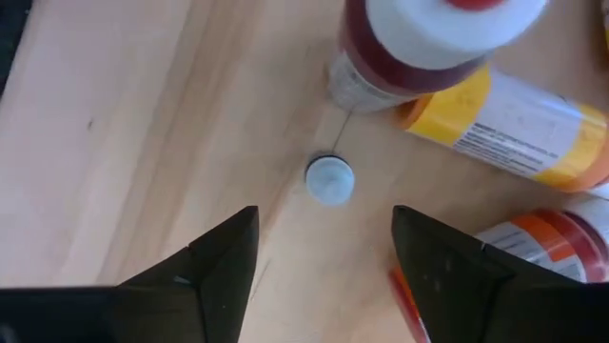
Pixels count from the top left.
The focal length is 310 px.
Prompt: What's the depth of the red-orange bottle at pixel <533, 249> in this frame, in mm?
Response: About 118 mm

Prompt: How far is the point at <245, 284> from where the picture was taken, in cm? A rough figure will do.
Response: About 8 cm

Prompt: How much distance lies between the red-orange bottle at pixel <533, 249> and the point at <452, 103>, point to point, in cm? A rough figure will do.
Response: About 7 cm

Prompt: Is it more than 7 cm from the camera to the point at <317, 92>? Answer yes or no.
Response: Yes

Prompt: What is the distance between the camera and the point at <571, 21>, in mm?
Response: About 136 mm

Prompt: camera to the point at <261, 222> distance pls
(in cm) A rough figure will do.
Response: About 15 cm

